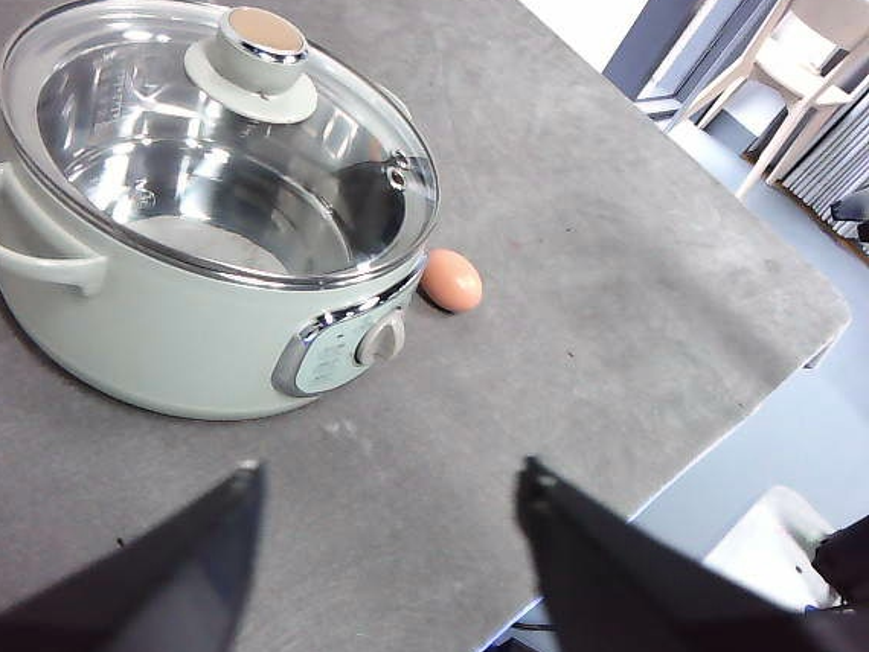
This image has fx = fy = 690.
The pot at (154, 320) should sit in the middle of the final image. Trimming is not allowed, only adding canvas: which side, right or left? left
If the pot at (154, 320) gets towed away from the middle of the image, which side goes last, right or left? right
